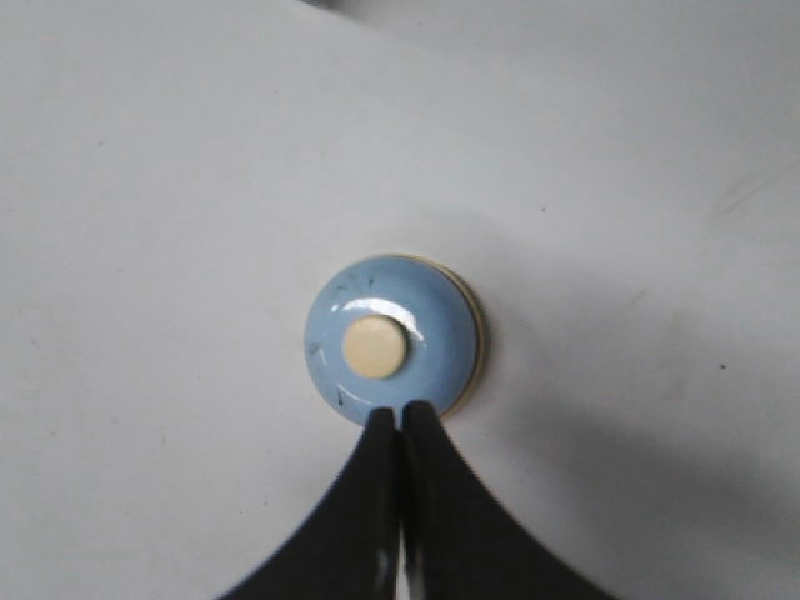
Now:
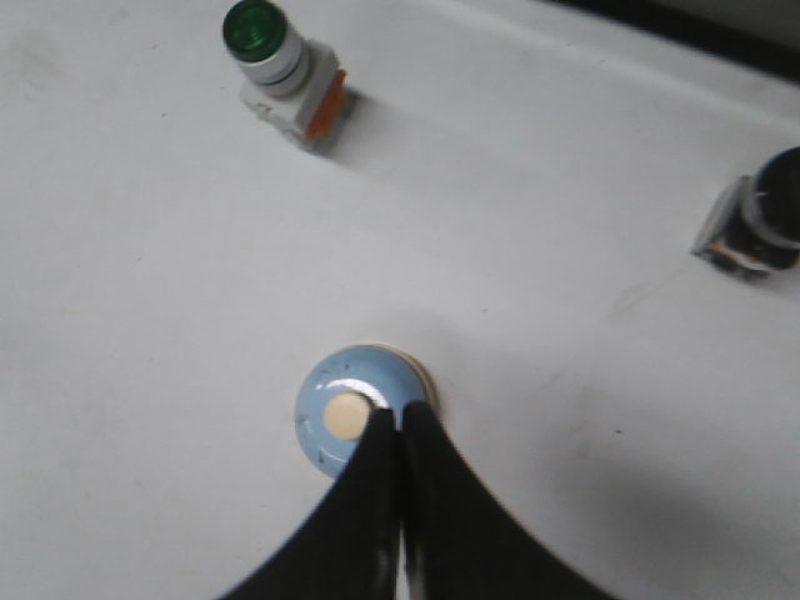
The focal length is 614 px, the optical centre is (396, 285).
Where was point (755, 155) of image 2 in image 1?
out of view
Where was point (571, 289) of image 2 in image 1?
[664, 180]
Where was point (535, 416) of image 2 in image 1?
[611, 345]
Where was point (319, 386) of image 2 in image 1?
[335, 307]
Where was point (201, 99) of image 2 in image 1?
out of view
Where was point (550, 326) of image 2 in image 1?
[634, 229]
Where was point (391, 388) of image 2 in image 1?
[430, 311]
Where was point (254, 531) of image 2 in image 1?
[258, 483]
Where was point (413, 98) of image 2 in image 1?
out of view
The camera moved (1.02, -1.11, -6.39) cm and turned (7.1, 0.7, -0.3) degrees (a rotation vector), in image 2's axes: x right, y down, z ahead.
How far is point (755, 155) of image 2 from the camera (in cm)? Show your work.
In image 1: out of view, so can't triangulate
Depth by eye: about 28.2 cm
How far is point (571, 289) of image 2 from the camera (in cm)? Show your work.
In image 1: (664, 180)
Lens distortion: small
Corrected for the turn = (664, 180) rotated by (-7.1, -0.7, 0.3) degrees = (652, 259)
Parallax in x = 652 - 571 = 81 px
Pixels from centre = 652 - 396 = 256 px
Depth = (focal length * move right - pixels from centre * move ahead) / parallax = (614 * 1.02 - 256 * (-6.39)) / 81 = (626.28 - (-1635.84)) / 81 = 2262.12 / 81 = 27.9 cm
